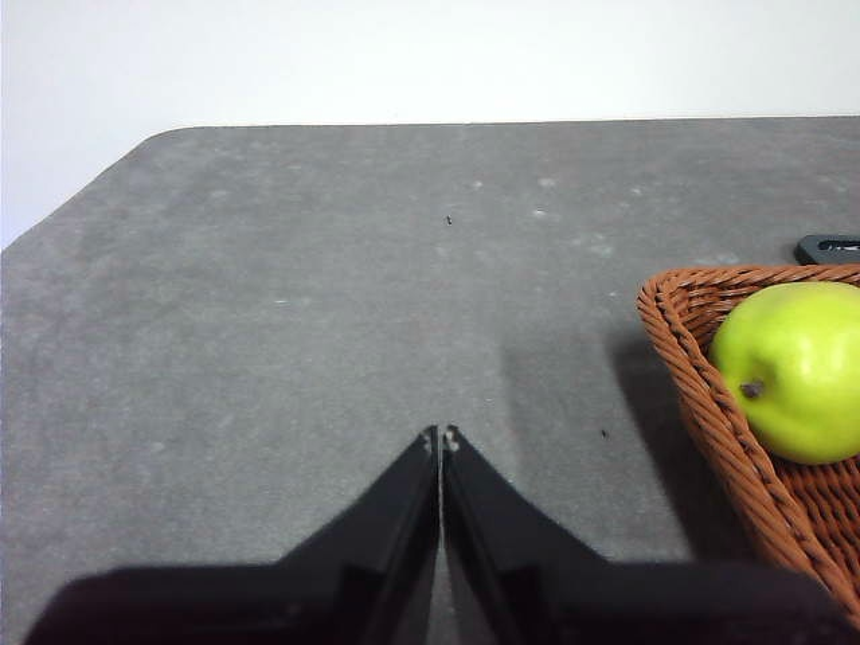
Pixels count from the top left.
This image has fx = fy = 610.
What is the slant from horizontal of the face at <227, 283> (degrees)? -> 0°
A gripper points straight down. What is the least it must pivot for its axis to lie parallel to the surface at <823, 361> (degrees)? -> 49°
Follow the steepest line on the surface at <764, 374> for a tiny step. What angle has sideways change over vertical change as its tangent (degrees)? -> 20°
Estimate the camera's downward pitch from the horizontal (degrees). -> 34°
